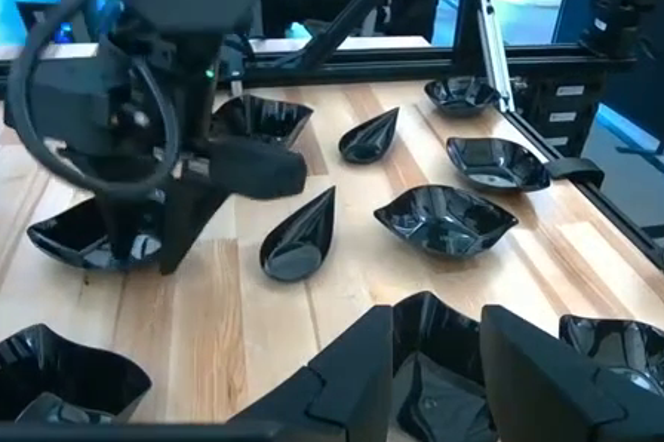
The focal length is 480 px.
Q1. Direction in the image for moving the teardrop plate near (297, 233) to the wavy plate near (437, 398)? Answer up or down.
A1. Down.

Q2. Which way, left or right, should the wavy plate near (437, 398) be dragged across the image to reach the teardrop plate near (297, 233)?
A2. Left.

